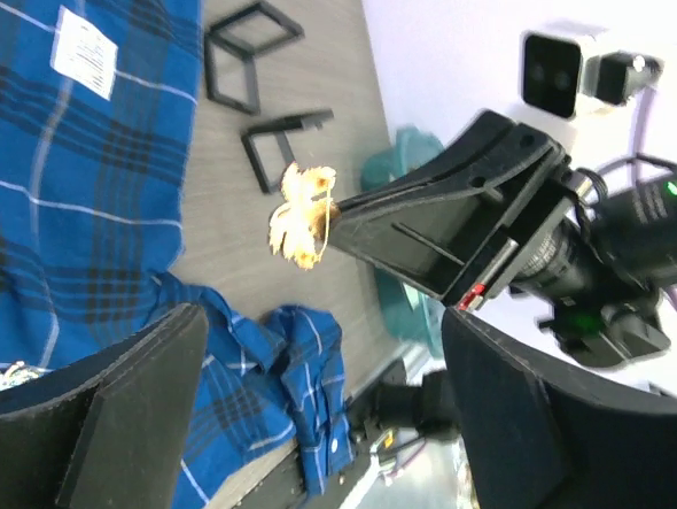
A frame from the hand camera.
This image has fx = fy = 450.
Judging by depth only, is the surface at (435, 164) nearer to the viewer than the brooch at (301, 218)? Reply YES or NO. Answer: NO.
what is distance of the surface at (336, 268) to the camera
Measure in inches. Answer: Roughly 24.0 in.
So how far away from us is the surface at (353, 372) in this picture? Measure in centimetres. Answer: About 61.2 cm.
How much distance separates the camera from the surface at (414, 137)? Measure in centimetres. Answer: Somewhere near 69.9 cm.
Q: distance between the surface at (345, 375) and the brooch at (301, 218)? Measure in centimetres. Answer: Around 43.0 cm, point to point.
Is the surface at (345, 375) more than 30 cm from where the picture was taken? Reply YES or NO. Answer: YES.
